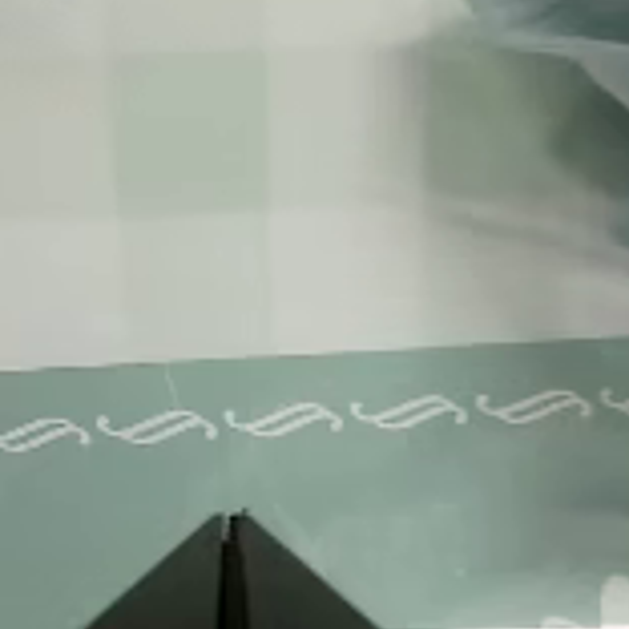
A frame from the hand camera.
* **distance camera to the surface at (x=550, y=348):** 0.272 m
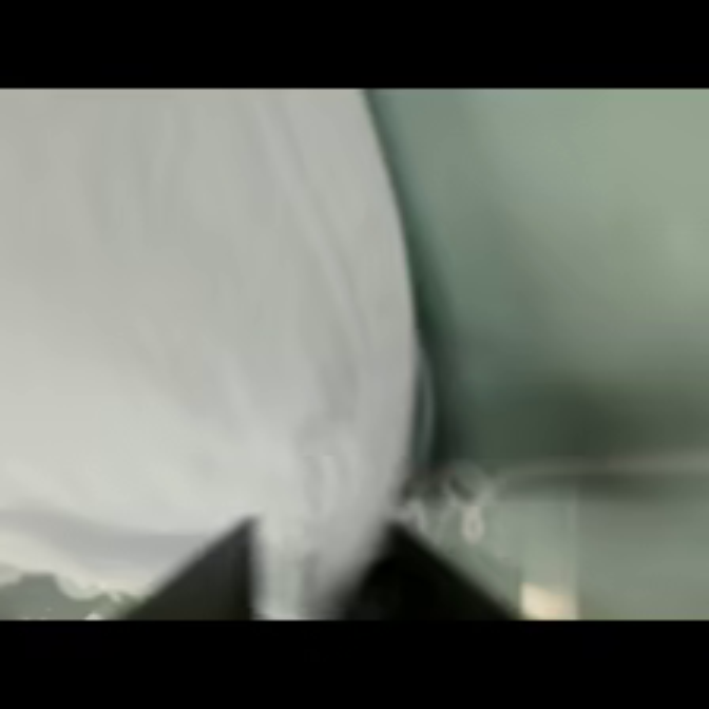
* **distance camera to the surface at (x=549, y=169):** 0.113 m
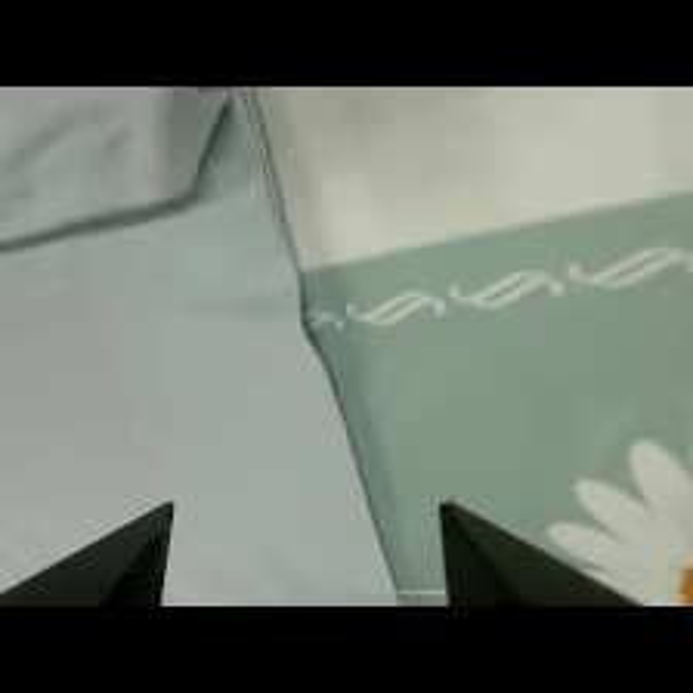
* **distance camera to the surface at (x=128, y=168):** 0.257 m
